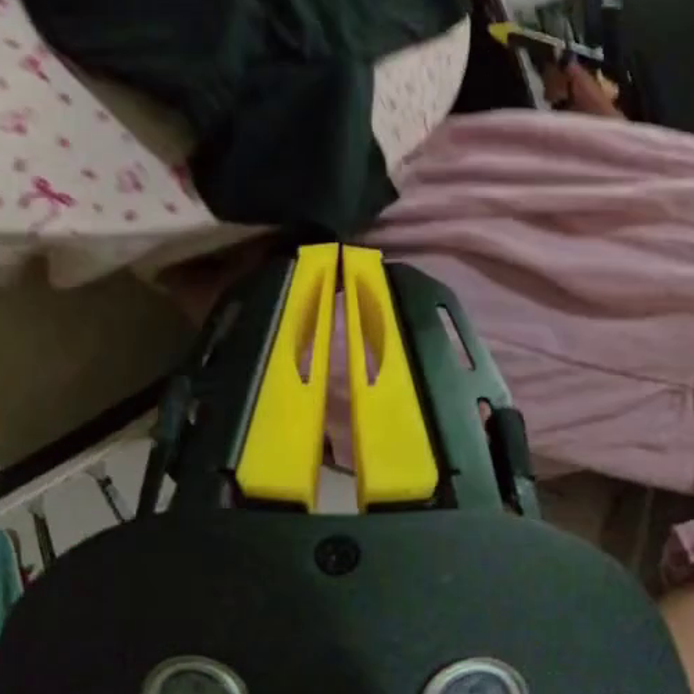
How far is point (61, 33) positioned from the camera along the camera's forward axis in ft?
0.44

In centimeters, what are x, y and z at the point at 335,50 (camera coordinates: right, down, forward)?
(-1.0, -26.6, 28.6)

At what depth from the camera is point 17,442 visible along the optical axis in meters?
0.73

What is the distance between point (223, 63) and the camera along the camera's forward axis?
20.5 centimetres

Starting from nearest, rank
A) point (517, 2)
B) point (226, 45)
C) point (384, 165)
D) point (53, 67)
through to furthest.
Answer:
point (53, 67), point (226, 45), point (384, 165), point (517, 2)

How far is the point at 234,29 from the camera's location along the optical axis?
0.21m

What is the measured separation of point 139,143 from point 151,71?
0.147 feet

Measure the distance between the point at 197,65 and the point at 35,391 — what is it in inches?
35.09

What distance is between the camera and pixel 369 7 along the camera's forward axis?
320 mm

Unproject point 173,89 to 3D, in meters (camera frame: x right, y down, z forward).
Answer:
(-0.106, -0.149, 0.185)

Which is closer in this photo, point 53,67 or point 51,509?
point 53,67

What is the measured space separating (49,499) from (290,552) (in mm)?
697

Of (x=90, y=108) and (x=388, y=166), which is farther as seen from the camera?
(x=388, y=166)

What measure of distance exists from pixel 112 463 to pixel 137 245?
1.775 feet

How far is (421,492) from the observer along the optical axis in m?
0.07

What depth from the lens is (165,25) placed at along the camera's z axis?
0.17m

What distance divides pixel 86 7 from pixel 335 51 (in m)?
0.22

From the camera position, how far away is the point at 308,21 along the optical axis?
0.26 metres

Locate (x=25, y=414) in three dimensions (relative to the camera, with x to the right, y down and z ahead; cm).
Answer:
(-73.8, 20.3, 73.8)

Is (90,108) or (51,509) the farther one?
(51,509)

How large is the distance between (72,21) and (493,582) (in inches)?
11.52

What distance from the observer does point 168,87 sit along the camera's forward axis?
0.18 m

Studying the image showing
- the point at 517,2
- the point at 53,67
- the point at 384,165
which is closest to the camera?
the point at 53,67
